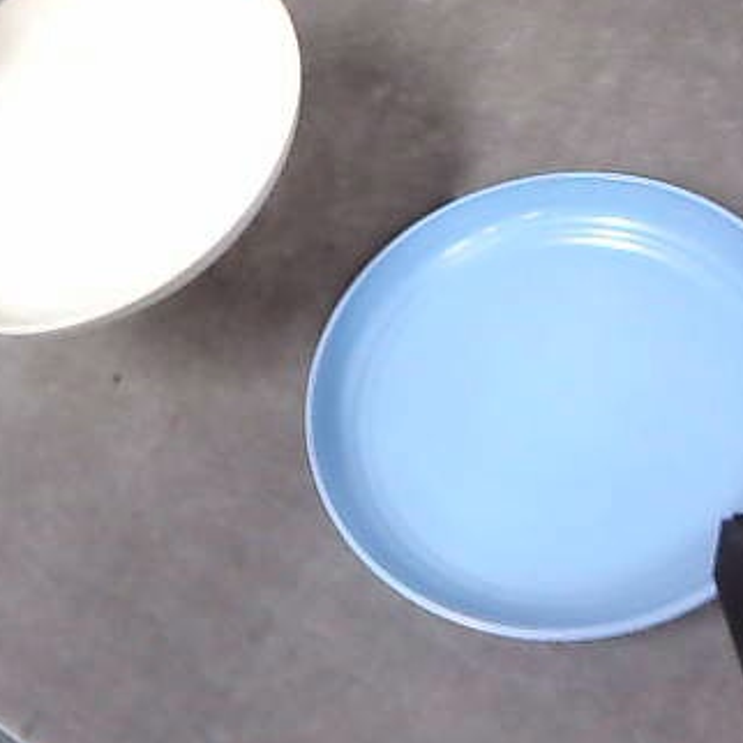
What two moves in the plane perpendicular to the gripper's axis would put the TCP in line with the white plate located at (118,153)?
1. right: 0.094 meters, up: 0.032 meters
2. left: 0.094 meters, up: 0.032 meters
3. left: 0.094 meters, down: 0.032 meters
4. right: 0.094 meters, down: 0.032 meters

3

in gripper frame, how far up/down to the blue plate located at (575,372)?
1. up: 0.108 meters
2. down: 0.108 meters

2

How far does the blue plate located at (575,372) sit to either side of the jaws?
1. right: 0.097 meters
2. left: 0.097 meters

1

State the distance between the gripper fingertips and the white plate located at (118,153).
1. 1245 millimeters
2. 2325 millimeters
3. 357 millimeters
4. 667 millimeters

3

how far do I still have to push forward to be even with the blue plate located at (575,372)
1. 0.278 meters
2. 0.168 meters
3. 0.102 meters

1

